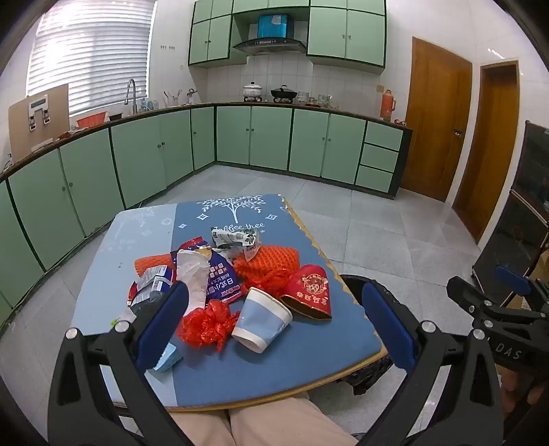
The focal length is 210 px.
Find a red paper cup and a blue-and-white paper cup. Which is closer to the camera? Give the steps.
Red paper cup: at (310, 290), depth ≈ 33.7 cm
Blue-and-white paper cup: at (262, 319), depth ≈ 27.0 cm
Comparison: 27.0 < 33.7
Closer: blue-and-white paper cup
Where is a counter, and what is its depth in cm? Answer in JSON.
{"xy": [257, 107], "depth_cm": 200.4}
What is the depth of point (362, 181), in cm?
204.4
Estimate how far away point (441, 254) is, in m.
1.289
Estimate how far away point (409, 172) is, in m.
2.263
